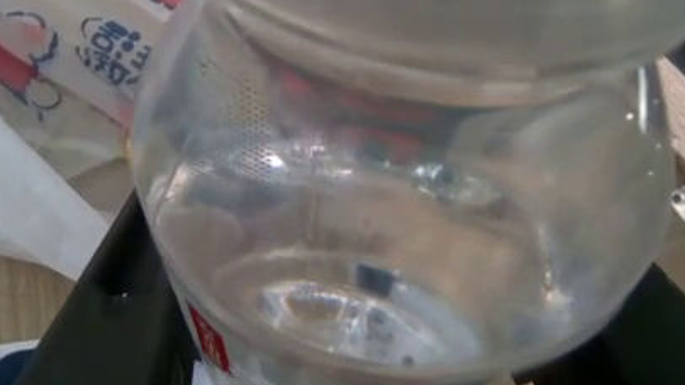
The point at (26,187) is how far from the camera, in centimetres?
Maybe 18.5 centimetres.

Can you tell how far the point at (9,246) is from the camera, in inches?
Approximately 7.7 inches.

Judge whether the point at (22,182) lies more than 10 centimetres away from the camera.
yes

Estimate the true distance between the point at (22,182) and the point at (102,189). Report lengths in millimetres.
I'd say 105 millimetres.

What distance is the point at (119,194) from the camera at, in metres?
The camera is 0.294 metres from the point at (119,194).

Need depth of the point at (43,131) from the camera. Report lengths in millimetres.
Close to 278 millimetres.

